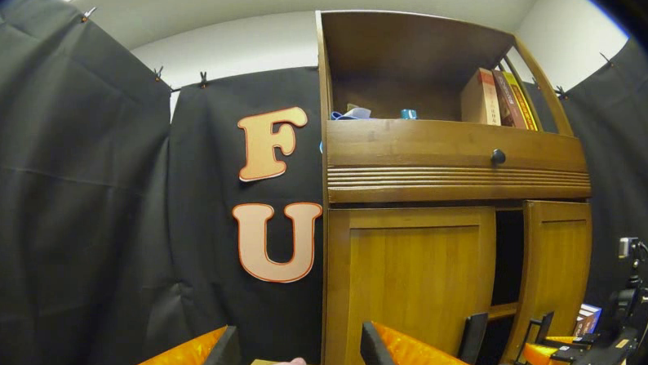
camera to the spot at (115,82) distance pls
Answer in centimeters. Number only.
67.8
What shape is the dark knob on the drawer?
Round
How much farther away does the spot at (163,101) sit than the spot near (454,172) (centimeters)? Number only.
64.3
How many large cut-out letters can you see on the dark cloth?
There are two large letters on the cloth.
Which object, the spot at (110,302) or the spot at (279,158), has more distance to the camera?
spot at (279,158)
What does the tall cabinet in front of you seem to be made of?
Brown wood
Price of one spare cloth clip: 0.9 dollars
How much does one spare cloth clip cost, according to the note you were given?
One spare cloth clip costs 0.9 dollars.
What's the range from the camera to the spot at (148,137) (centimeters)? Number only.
87.5
